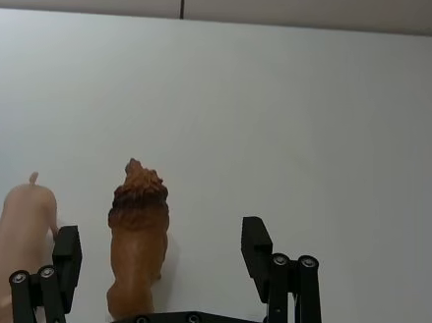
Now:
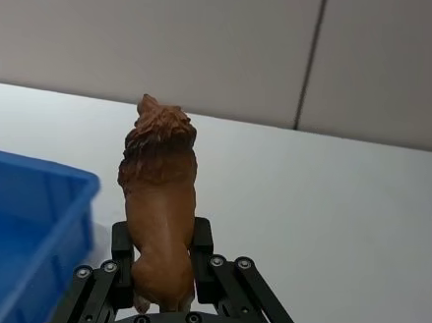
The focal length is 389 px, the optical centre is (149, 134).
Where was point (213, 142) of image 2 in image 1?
[90, 37]
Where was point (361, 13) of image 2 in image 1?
out of view
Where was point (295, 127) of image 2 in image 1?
[181, 15]
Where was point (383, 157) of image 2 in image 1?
[257, 36]
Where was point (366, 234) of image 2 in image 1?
[236, 98]
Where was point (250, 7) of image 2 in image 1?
out of view
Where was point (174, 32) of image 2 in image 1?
out of view
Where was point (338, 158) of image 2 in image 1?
[216, 40]
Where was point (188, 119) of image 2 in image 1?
moved
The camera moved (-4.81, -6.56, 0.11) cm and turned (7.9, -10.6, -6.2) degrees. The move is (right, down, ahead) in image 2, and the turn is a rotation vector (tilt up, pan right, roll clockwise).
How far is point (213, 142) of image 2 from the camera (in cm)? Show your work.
Match in image 1: (90, 37)
Lens distortion: small
With the camera's turn undone = (90, 37) rotated by (-7.9, 10.6, 6.2) degrees = (171, 91)
Parallax in y = 91 - 142 = -51 px
Pixels from centre = 91 - 134 = -43 px
Depth = (focal length * move down - pixels from centre * move ahead) / parallax = (389 * (-6.56) - (-43) * 0.11) / (-51) = (-2551.84 - (-4.73)) / (-51) = -2547.11 / (-51) = 49.9 cm
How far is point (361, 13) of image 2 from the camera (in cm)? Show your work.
Match in image 1: out of view, so can't triangulate
Depth by eye: about 42.5 cm
